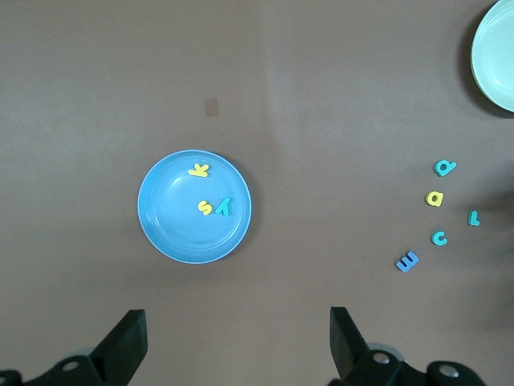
**Question:** Width across the blue plate @ x=191, y=236, please. I need it in m. Round it. Tell me briefly.
**Answer:** Maybe 0.20 meters.

